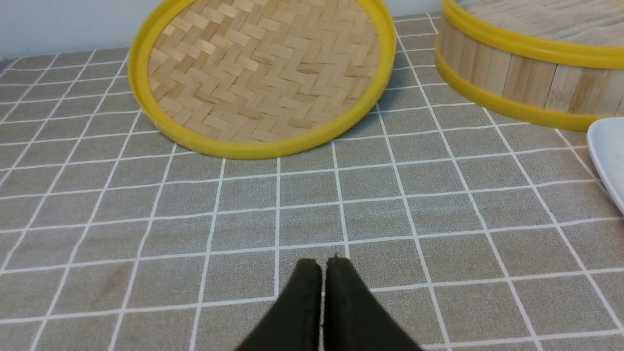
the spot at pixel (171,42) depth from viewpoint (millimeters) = 435
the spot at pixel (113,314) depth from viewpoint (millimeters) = 268
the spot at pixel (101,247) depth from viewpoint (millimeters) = 309
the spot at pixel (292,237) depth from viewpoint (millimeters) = 307
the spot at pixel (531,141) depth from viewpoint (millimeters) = 369
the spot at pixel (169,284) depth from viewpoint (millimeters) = 283
